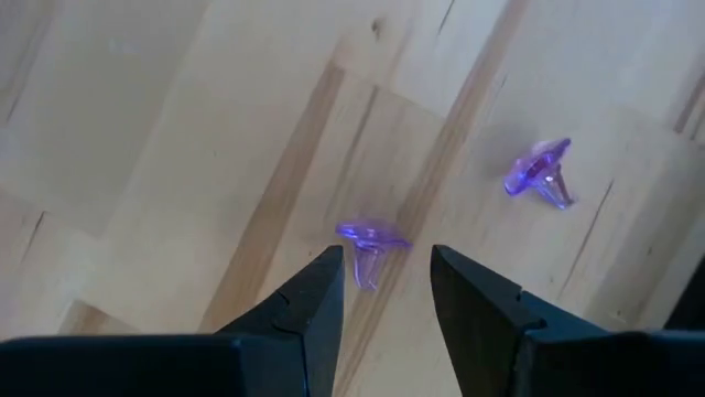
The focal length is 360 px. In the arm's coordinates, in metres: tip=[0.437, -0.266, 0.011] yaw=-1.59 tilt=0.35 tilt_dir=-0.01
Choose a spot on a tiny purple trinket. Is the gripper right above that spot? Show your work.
Tiny purple trinket: pixel (534, 172)
Spot straight below the gripper: (391, 253)
Offset right in the image ~ 0.047 m
Offset up in the image ~ 0.027 m
Image right, in the arm's axes = (cos(yaw), sin(yaw)) = (cos(-1.59), sin(-1.59)) = (-0.019, -1.000)
Image up, in the arm's axes = (-sin(yaw), cos(yaw)) = (1.000, -0.019)
Move = offset right * image right + offset up * image up = 0.047 * (-0.019, -1.000) + 0.027 * (1.000, -0.019) = (0.026, -0.048) m
Target = tip + move = (0.437, -0.266) + (0.026, -0.048) = (0.463, -0.314) m
Distance to move = sqrt(0.026**2 + (-0.048)**2) = 0.055 m
Lined up (within 0.02 m)? 0.055 >= 0.02, so no
